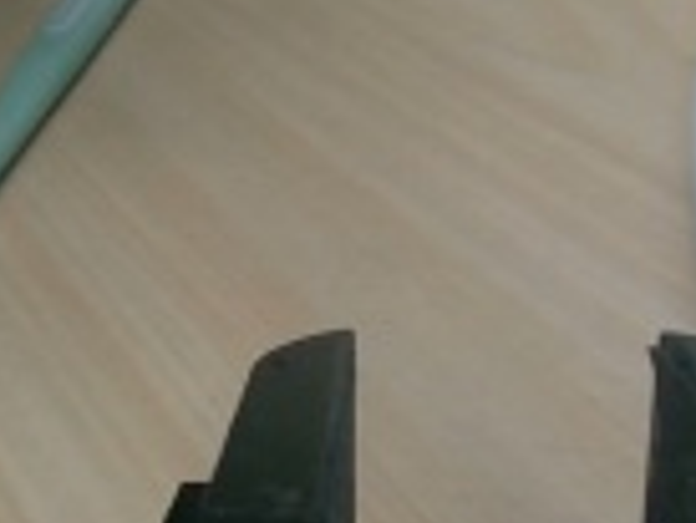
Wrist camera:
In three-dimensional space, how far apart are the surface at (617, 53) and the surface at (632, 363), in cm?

7.2 cm

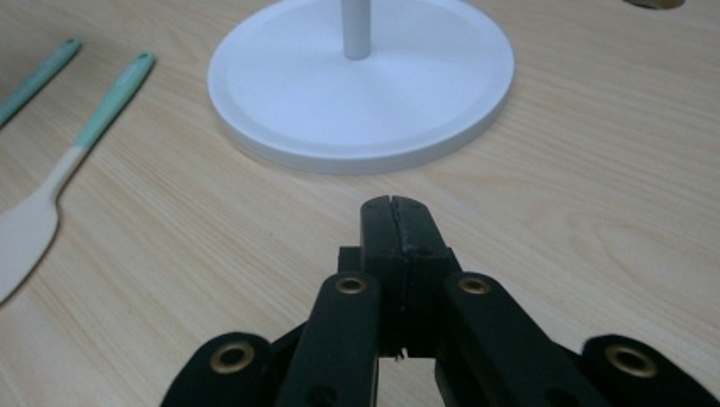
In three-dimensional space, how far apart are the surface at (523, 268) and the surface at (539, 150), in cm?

7.8 cm

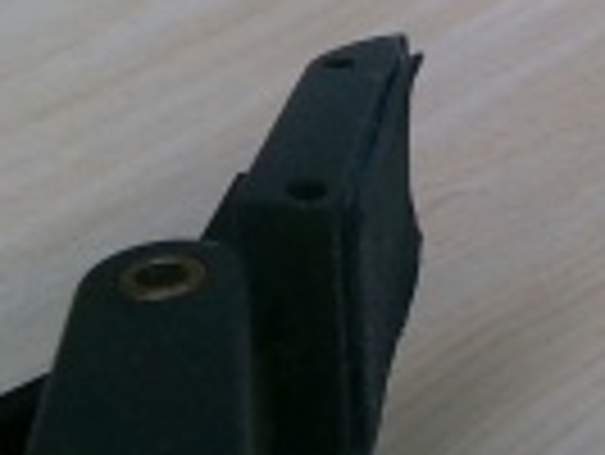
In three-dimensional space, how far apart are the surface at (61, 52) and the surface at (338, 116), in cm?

7.3 cm

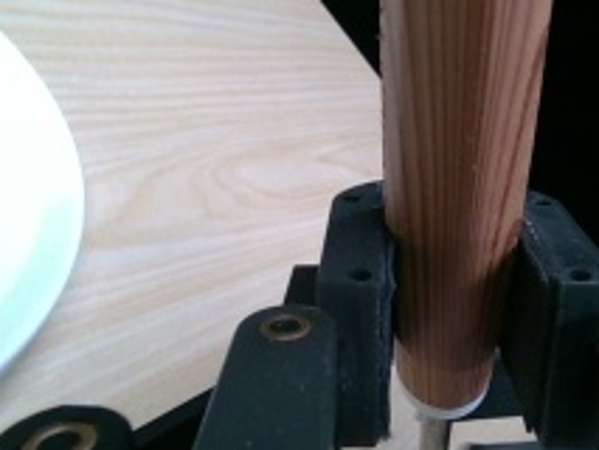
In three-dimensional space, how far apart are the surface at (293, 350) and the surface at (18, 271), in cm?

14.8 cm

